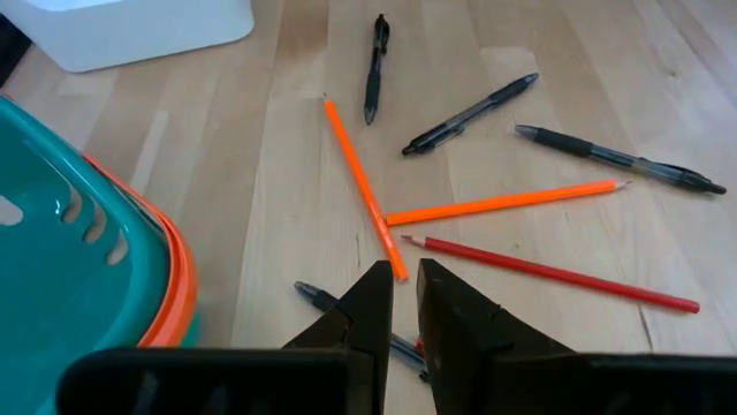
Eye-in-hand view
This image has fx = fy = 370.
If the pen at (451,127) is your reference, is the teal basket at (83,248) up or down in this image?
down
Against the teal basket at (83,248), is the pen at (451,127) positioned right or left in this shot?
right
Which is it in the photo: is the orange pencil at (351,159) to the left or to the right of the teal basket at (83,248)?
right
Relative to the red pencil at (587,281), is the gripper on the right or the left in this photo?
left
Quick one: down or up in the image to get the gripper lined up with the red pencil at (587,281)?
down
Will the fingertips go beyond the pen at (451,127) if the gripper is pushed forward 0.1m?
no
